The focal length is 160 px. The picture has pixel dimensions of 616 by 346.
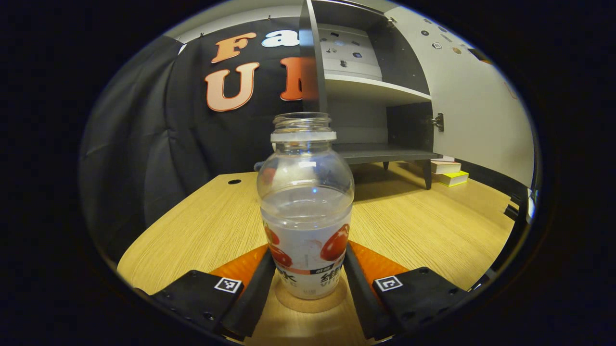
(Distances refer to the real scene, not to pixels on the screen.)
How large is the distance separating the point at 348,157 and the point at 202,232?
38.1 centimetres

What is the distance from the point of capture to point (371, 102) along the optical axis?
477 millimetres

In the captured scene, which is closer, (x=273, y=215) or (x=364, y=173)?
(x=273, y=215)

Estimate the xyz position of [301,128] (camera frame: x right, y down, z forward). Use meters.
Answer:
(-0.003, -0.033, 0.090)

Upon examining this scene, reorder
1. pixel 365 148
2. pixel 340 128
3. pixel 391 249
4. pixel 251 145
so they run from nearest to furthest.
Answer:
1. pixel 391 249
2. pixel 365 148
3. pixel 340 128
4. pixel 251 145

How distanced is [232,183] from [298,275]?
59.4cm

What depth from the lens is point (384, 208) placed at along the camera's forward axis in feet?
1.083

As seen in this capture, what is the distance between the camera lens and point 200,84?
1.829ft

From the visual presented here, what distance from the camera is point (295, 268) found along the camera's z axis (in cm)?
9.5

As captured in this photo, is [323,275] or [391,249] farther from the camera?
[391,249]

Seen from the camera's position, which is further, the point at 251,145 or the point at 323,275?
the point at 251,145

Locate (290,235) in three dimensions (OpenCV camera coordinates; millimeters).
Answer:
(-10, 42, 87)

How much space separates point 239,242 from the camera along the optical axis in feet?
0.827

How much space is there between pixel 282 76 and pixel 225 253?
81.0 cm

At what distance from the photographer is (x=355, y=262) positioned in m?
0.098

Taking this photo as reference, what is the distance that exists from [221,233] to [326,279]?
268 millimetres

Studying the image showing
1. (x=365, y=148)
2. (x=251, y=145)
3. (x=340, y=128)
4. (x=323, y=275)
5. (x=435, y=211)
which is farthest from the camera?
(x=251, y=145)

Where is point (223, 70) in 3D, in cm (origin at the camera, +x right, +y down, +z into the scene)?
(-44.8, -63.9, 54.9)

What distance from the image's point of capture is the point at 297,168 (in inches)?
3.56

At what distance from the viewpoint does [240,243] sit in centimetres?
24.9

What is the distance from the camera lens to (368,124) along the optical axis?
0.549 metres

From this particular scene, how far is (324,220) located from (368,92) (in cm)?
41.3

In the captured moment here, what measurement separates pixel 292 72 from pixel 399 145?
0.619m
